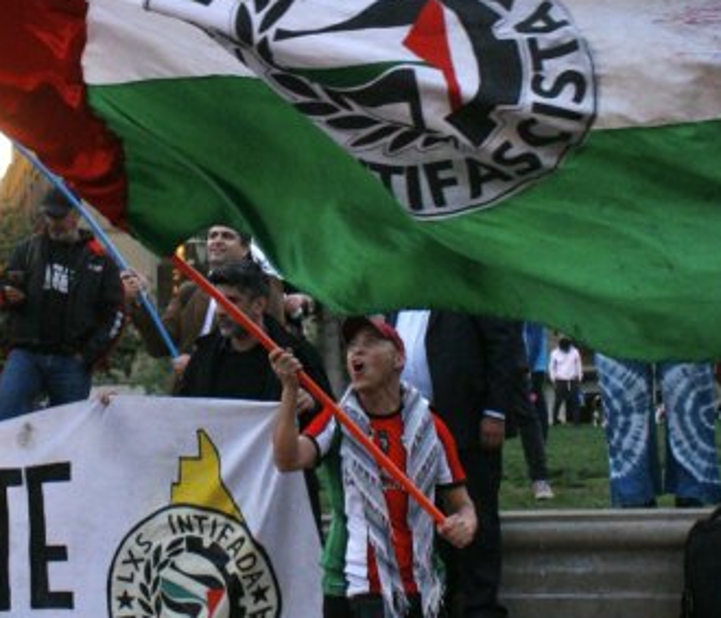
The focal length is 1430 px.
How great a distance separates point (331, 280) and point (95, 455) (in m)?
1.59

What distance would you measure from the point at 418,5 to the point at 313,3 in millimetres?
357

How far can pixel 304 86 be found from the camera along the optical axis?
4896mm

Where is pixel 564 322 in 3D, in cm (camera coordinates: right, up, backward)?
(66, -4, -473)

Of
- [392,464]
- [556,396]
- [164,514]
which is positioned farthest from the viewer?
[556,396]

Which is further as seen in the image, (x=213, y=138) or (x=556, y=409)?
(x=556, y=409)

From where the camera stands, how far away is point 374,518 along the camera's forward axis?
4838mm

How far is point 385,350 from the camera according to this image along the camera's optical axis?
489 cm

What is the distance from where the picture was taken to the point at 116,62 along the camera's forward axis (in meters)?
4.99

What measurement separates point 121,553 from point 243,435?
69cm

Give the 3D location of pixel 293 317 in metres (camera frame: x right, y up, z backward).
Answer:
(-0.37, -0.05, -7.94)

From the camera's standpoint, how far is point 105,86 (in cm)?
501

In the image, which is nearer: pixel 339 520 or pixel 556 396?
pixel 339 520

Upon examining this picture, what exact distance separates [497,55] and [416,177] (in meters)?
0.49

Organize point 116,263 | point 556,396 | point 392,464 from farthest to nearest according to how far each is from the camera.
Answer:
point 556,396 > point 116,263 > point 392,464

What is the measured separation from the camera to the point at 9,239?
48.1 metres

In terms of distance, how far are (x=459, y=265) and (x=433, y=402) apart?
83.3 inches

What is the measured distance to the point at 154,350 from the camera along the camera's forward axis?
26.9 ft

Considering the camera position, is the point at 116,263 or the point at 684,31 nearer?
the point at 684,31

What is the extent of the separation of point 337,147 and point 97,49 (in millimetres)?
927

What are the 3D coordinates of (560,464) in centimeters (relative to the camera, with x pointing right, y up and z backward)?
(186, -144, -1358)

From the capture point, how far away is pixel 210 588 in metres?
5.74

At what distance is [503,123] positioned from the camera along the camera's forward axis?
4805 millimetres
